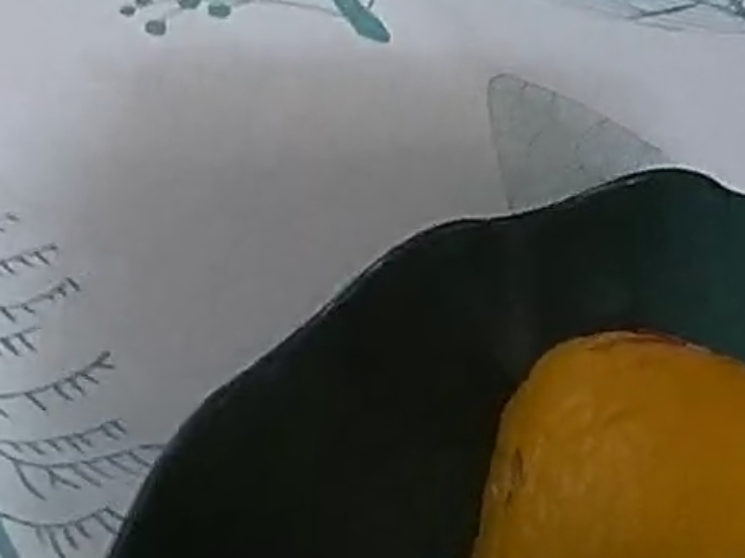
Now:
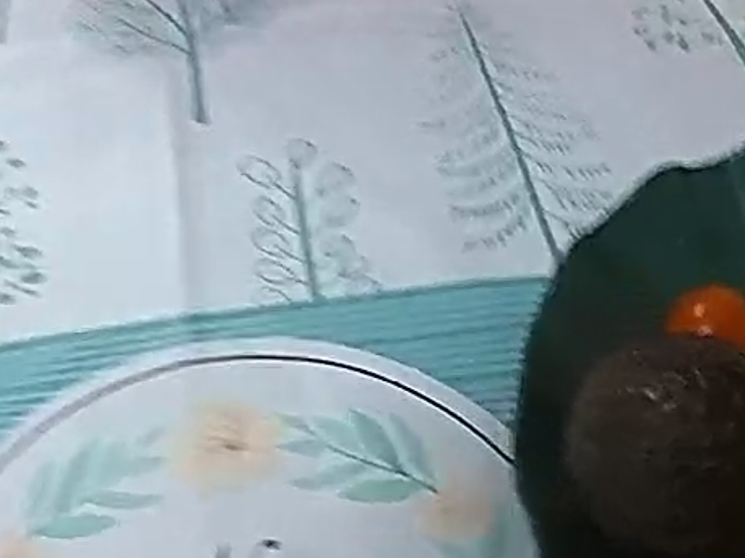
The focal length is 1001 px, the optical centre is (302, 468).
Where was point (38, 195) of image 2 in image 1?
out of view
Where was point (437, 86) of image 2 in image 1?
out of view
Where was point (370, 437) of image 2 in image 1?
out of view
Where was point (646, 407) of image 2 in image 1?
out of view
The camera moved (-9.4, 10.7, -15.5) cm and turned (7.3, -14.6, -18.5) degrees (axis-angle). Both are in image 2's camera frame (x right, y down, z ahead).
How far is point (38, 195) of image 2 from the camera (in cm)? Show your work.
Match in image 1: out of view, so can't triangulate
Depth ≈ 34.0 cm
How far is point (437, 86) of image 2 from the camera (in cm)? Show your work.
Match in image 1: out of view, so can't triangulate
Depth ≈ 35.4 cm
